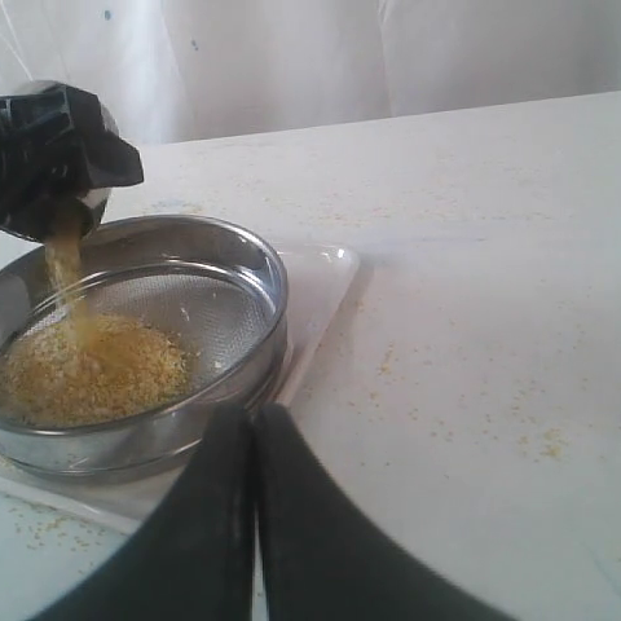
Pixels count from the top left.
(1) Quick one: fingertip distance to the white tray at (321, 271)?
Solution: 35.2 centimeters.
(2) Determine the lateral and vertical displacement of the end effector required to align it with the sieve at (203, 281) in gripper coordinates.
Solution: 2.5 centimeters left, 8.8 centimeters down.
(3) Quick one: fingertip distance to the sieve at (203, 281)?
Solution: 35.1 centimeters.
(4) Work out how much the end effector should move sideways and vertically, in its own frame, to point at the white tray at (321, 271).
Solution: 6.1 centimeters right, 8.0 centimeters down.
